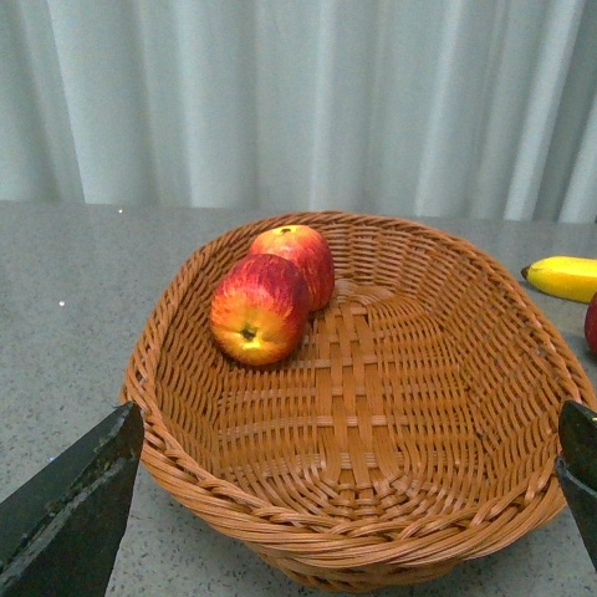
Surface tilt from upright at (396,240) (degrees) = 25
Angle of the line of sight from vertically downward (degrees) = 61
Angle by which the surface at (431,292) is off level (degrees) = 67
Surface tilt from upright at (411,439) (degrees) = 84
